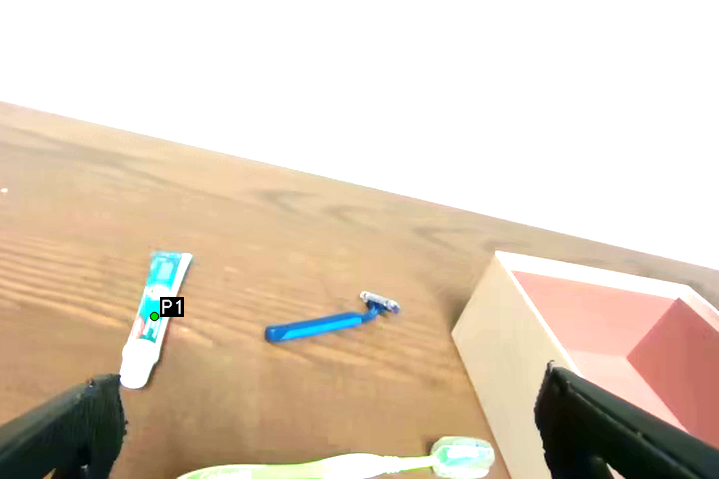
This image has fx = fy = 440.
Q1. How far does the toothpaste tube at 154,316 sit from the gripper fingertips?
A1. 231 mm.

